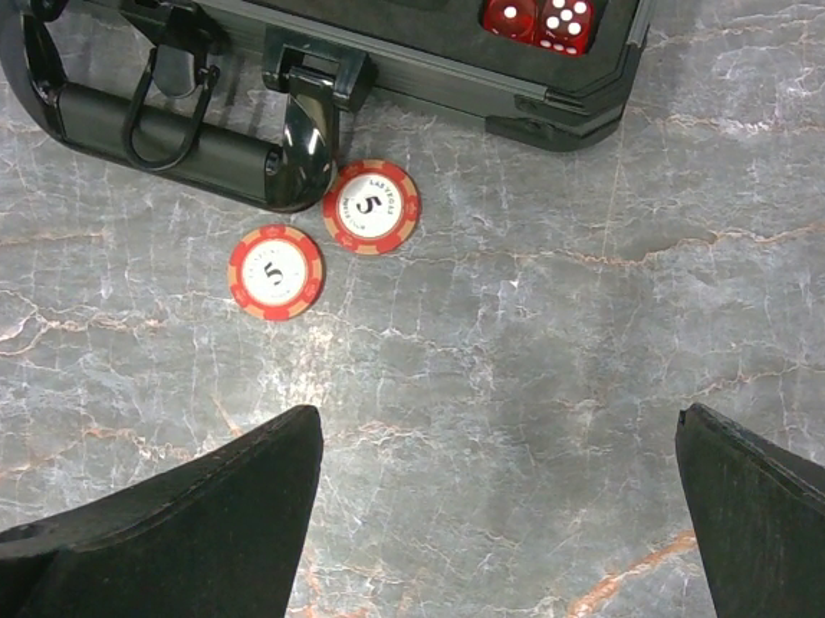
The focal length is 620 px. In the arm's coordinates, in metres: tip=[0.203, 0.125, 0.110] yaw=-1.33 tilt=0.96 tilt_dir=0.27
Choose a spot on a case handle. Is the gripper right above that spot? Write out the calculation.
Case handle: at (143, 137)
Spot straight below the gripper: (511, 407)
Error right in the picture ≈ -0.142 m
Error up in the picture ≈ 0.105 m
Picture right, in the arm's axes = (cos(yaw), sin(yaw)) = (cos(-1.33), sin(-1.33)) = (0.238, -0.971)
Picture up, in the arm's axes = (-sin(yaw), cos(yaw)) = (0.971, 0.238)
Move = error right × picture right + error up × picture up = -0.142 × (0.238, -0.971) + 0.105 × (0.971, 0.238) = (0.068, 0.163) m
Goal = tip + move = (0.203, 0.125) + (0.068, 0.163) = (0.271, 0.288) m
Length of the move = √(0.068² + 0.163²) = 0.177 m
Lined up (within 0.02 m)? 0.177 ≥ 0.02, so no
